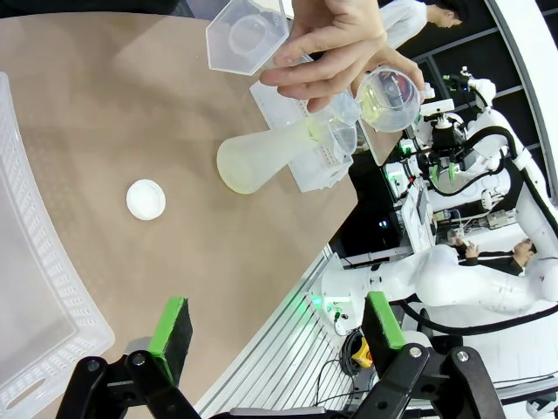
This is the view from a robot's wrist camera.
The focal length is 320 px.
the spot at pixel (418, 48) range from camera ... 3916 mm.
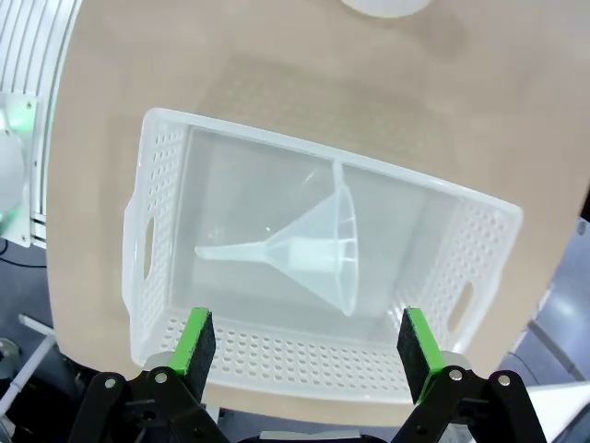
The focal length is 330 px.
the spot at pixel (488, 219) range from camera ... 260 mm.
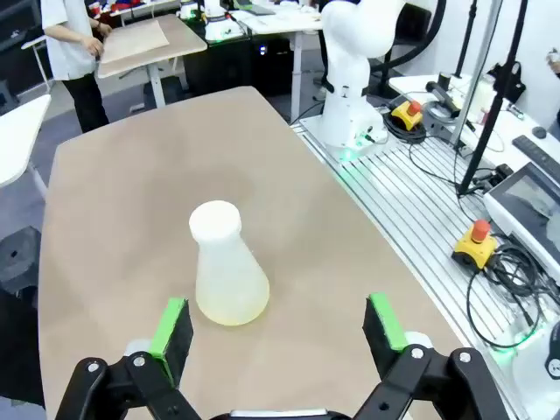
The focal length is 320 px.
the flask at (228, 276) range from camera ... 344 mm.
